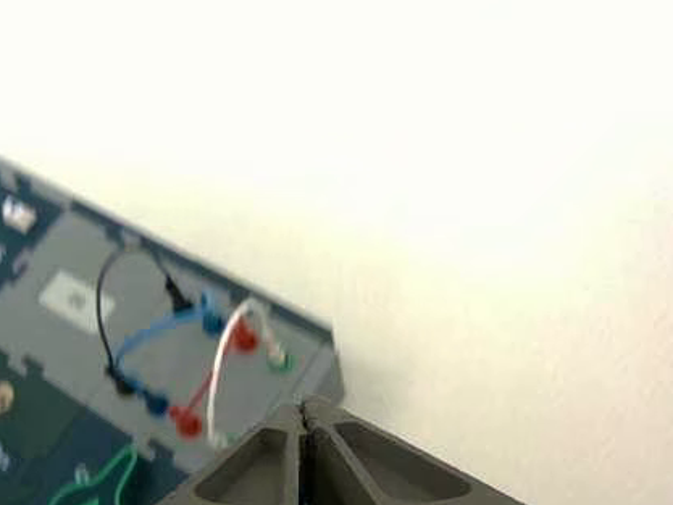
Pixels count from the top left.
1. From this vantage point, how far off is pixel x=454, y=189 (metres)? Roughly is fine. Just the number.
0.54
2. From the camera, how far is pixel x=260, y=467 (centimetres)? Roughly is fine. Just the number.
10
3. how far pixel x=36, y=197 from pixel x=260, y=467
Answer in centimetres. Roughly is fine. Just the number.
41
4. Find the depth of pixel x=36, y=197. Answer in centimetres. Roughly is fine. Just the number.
45
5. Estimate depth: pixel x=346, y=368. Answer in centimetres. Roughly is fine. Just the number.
47
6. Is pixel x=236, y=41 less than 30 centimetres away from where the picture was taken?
No
